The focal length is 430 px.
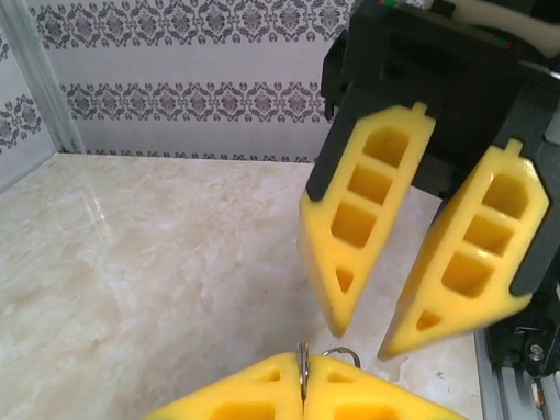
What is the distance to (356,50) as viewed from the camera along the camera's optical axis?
13.4cm

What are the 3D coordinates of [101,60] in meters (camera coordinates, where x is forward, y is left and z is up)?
(0.772, 0.311, 0.261)

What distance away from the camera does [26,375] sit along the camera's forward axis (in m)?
0.41

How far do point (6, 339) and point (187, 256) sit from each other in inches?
7.94

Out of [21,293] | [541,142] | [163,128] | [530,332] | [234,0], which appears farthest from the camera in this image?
[163,128]

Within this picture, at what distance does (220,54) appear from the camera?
2.310 ft

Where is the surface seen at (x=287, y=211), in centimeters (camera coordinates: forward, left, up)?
(58.6, -1.0, -0.2)

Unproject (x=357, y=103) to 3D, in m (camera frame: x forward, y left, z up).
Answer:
(0.118, -0.021, 0.029)

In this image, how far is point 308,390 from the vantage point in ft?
0.24

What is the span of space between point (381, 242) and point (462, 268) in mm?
22

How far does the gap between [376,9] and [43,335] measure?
45.8 cm

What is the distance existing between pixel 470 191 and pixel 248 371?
7.1cm

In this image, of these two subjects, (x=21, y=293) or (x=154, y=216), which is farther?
(x=154, y=216)

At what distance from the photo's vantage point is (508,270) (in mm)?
106

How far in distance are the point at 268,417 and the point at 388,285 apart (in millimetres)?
399

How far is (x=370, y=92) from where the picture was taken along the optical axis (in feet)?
0.39

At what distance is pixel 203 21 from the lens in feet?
2.23

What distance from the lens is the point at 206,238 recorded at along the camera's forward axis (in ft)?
1.82

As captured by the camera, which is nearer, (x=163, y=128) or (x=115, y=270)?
(x=115, y=270)

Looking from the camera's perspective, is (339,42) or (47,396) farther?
(47,396)

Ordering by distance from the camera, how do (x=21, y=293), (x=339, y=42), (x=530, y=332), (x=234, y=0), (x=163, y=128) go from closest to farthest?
(x=339, y=42), (x=530, y=332), (x=21, y=293), (x=234, y=0), (x=163, y=128)

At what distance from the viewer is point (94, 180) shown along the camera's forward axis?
717 millimetres

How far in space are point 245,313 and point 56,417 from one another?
0.608 ft
